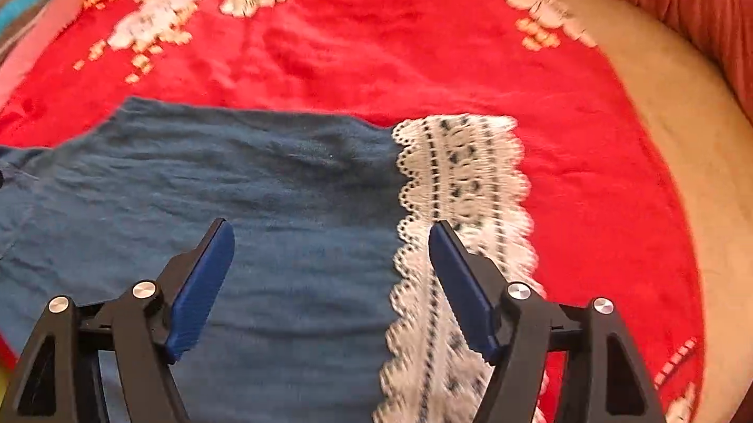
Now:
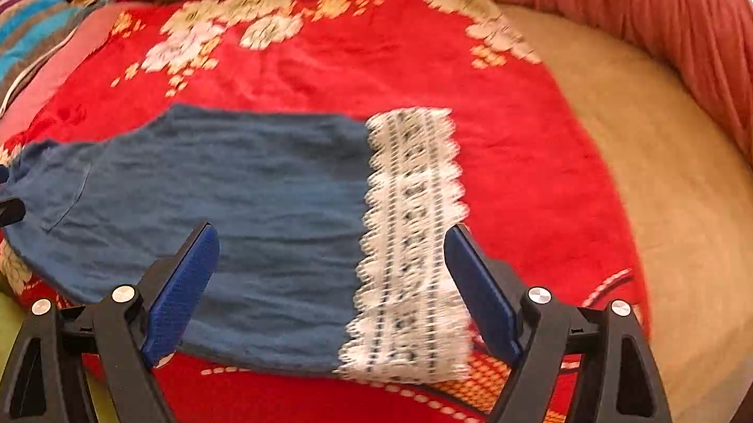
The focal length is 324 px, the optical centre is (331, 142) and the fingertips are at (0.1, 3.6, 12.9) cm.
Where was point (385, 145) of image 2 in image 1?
[423, 172]
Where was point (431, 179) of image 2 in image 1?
[493, 237]
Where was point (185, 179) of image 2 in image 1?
[138, 213]
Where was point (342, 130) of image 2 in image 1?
[355, 142]
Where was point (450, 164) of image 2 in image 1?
[517, 211]
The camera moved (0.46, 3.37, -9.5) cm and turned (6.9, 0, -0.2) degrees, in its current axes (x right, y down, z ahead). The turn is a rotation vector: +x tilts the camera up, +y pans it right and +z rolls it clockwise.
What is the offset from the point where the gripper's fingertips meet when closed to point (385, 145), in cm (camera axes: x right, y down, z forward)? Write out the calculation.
Match in image 1: (423, 172)
Lens distortion: small
With the camera's turn undone = (423, 172) rotated by (-6.9, 0, 0.2) degrees = (425, 212)
Disparity in y = 212 − 145 = 67 px
Pixels from centre = 212 − 142 = 70 px
Depth = (focal length × move down − pixels from centre × move ahead) / disparity = (324 × 3.37 − 70 × (-9.5)) / 67 = (1091.88 − (-665)) / 67 = 1756.88 / 67 = 26.2 cm
Right of the camera = (x − centre x) × depth / focal length = (385 − 331) × 26.2 / 324 = 4.4 cm
Down from the camera = (y − centre y) × depth / focal length = (145 − 142) × 26.2 / 324 = 0.2 cm
From the fingertips = (right, down, depth) − fingertips = (4.4, 0.2, 26.2) − (0.1, 3.6, 12.9) = (4.3, -3.4, 13.3) cm
Between the fingers? no
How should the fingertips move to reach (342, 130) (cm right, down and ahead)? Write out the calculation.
Match in image 1: (355, 142)
Lens distortion: small
With the camera's turn undone = (355, 142) rotated by (-6.9, 0, 0.2) degrees = (355, 181)
Disparity in y = 181 − 130 = 51 px
Pixels from centre = 181 − 142 = 39 px
Depth = (focal length × move down − pixels from centre × move ahead) / disparity = (324 × 3.37 − 39 × (-9.5)) / 51 = (1091.88 − (-370.5)) / 51 = 1462.38 / 51 = 28.7 cm
Right of the camera = (x − centre x) × depth / focal length = (342 − 331) × 28.7 / 324 = 1.0 cm
Down from the camera = (y − centre y) × depth / focal length = (130 − 142) × 28.7 / 324 = -1.1 cm
From the fingertips = (right, down, depth) − fingertips = (1.0, -1.1, 28.7) − (0.1, 3.6, 12.9) = (0.9, -4.7, 15.8) cm
Between the fingers? no
